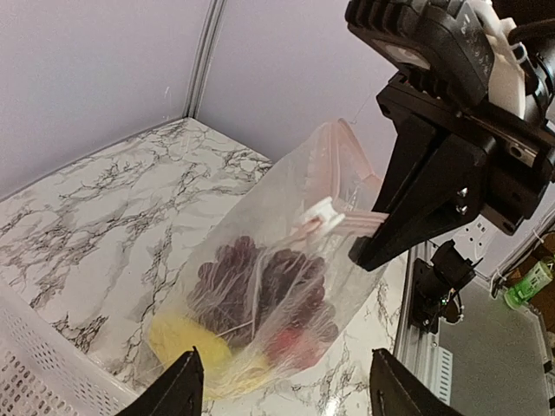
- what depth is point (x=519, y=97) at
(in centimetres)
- Close to 8.7 cm.
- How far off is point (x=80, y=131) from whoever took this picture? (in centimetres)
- About 50.2 cm.
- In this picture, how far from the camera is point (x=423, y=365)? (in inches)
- Around 16.4 in.
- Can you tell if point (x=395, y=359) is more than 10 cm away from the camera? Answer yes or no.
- No.
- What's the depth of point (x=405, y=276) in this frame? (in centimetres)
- It's about 58.6 cm away.
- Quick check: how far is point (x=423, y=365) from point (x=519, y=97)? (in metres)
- About 0.474 m.
